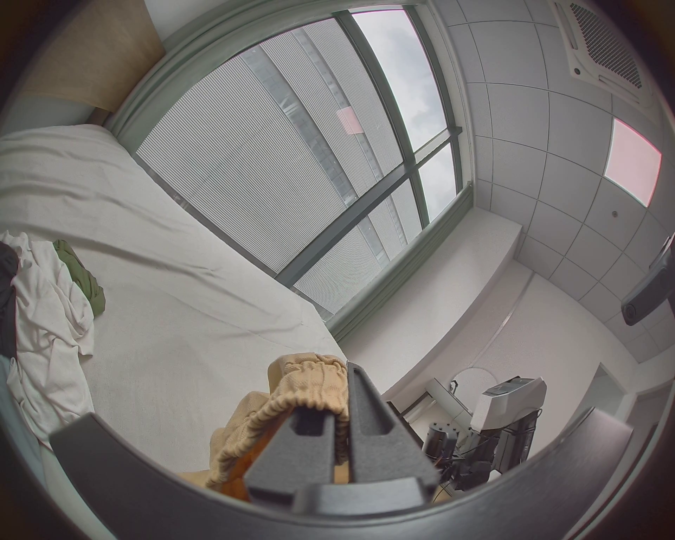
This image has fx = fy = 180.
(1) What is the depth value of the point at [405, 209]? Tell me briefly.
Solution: From the viewpoint of this photo, the point at [405, 209] is 1786 mm away.
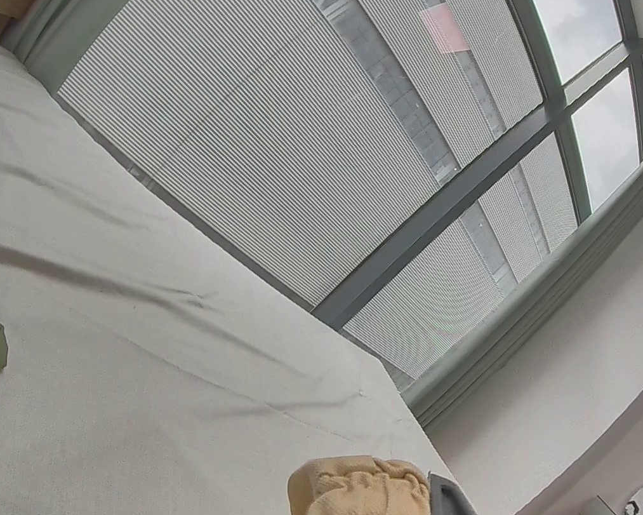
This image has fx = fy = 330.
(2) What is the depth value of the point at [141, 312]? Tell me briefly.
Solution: From the viewpoint of this photo, the point at [141, 312] is 545 mm away.
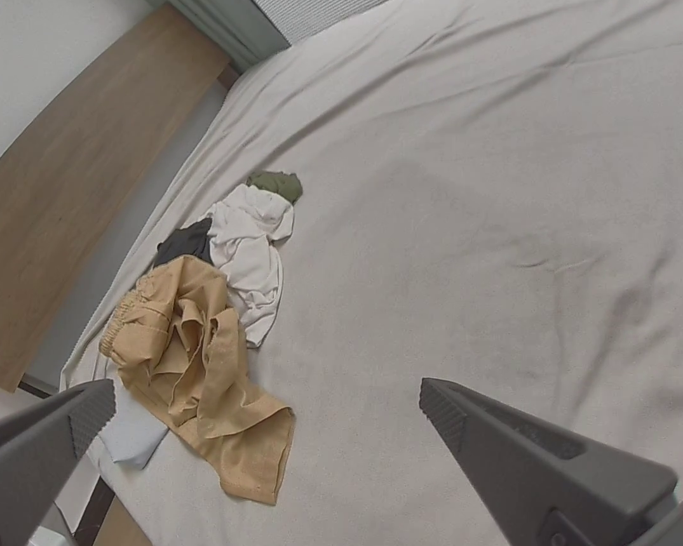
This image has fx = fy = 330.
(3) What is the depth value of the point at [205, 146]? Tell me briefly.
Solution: From the viewpoint of this photo, the point at [205, 146] is 990 mm away.
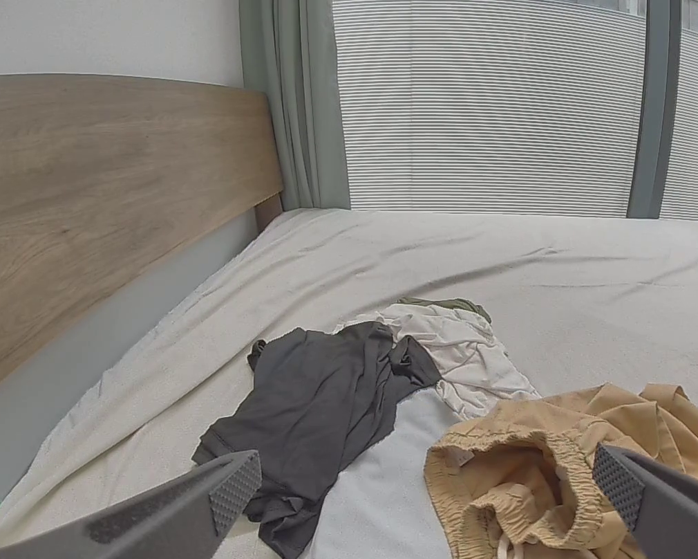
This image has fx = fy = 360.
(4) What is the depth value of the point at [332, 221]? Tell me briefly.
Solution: From the viewpoint of this photo, the point at [332, 221] is 1260 mm away.
